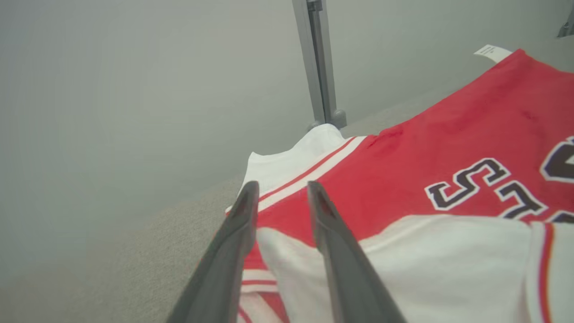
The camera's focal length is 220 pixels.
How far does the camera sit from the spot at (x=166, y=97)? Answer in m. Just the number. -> 0.402
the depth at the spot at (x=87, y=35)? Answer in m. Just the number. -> 0.320
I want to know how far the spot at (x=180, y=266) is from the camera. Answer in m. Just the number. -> 0.161
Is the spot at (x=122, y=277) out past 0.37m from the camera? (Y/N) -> N
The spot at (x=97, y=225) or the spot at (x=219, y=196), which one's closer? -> spot at (x=219, y=196)
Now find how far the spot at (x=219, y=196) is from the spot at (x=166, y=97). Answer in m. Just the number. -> 0.285
